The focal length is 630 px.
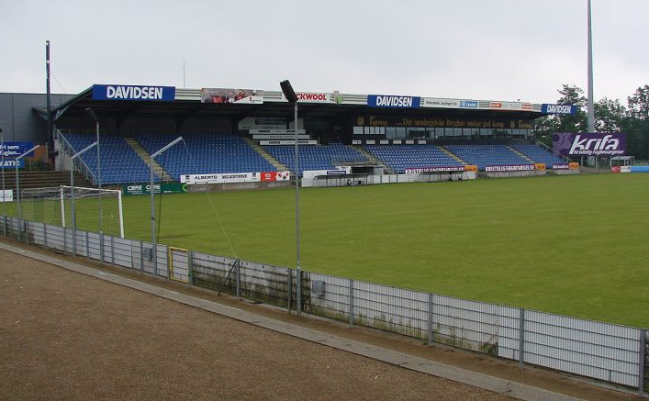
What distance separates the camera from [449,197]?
49156 mm

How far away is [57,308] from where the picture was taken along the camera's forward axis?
53.7 feet

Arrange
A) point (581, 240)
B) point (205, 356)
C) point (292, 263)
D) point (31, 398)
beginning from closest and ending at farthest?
point (31, 398)
point (205, 356)
point (292, 263)
point (581, 240)

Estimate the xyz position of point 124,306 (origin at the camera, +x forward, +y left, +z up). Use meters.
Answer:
(16.62, 5.24, -2.77)

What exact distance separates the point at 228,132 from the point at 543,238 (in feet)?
185

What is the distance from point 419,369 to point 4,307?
11337mm

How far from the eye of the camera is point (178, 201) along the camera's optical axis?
50.0m

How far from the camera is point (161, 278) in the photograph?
20.7 metres

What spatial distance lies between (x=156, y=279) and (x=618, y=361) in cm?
1474

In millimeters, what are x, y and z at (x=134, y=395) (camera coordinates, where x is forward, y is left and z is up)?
(10232, 3063, -3139)

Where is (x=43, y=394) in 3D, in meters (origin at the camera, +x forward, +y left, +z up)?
(10.35, 4.56, -3.15)

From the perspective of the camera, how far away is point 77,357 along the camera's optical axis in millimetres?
12261

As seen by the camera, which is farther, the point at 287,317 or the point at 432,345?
the point at 287,317

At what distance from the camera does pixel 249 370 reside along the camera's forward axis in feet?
37.3

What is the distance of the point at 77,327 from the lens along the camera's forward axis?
47.7 feet

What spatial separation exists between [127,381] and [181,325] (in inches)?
147

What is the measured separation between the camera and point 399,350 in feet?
41.3

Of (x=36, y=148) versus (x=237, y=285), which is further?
(x=36, y=148)

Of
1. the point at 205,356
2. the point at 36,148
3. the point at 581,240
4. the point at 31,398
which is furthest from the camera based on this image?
the point at 36,148

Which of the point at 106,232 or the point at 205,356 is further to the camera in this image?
the point at 106,232

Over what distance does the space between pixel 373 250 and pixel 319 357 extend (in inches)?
495

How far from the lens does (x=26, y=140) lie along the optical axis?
66821 mm

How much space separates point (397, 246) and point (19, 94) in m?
56.2
